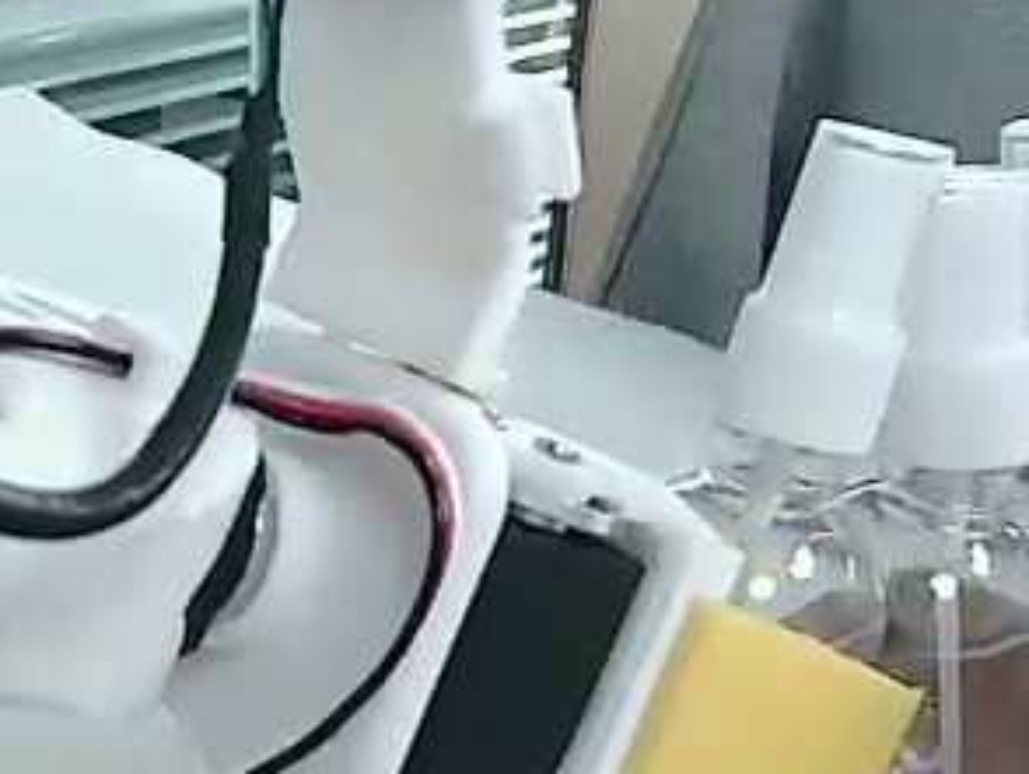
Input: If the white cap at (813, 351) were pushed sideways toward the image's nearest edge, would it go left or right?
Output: right
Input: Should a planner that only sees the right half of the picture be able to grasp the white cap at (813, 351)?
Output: yes
